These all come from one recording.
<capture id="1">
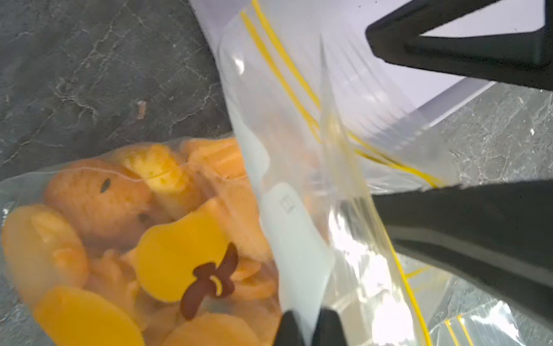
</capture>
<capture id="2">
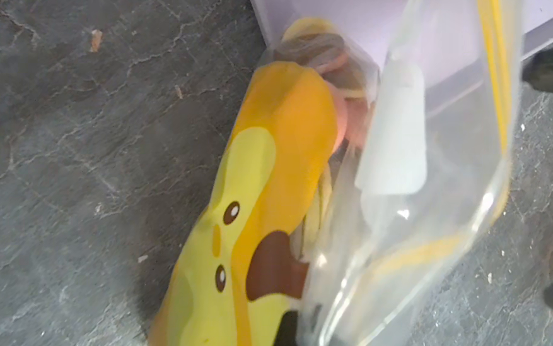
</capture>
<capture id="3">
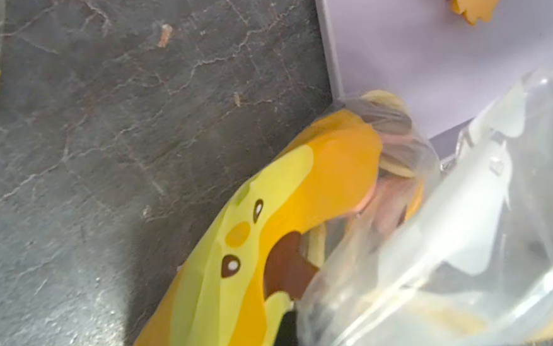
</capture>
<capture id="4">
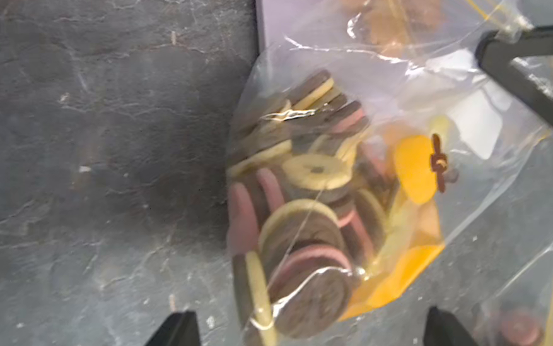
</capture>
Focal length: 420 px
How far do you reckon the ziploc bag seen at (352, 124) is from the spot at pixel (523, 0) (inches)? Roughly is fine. 18 inches.
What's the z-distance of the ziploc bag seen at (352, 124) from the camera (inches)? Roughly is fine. 7 inches.
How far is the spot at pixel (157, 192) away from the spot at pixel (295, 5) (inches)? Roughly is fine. 5 inches.
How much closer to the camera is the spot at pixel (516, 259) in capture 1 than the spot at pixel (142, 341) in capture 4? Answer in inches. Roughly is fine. 4 inches.
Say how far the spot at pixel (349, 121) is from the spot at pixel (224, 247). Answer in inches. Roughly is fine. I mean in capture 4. 3 inches.
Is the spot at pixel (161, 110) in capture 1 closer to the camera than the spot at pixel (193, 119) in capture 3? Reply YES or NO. NO.
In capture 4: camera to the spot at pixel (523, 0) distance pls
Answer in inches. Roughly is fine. 20 inches.
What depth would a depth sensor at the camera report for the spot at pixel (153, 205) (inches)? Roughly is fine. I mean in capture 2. 8 inches.
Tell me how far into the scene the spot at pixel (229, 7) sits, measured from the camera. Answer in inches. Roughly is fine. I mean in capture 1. 9 inches.
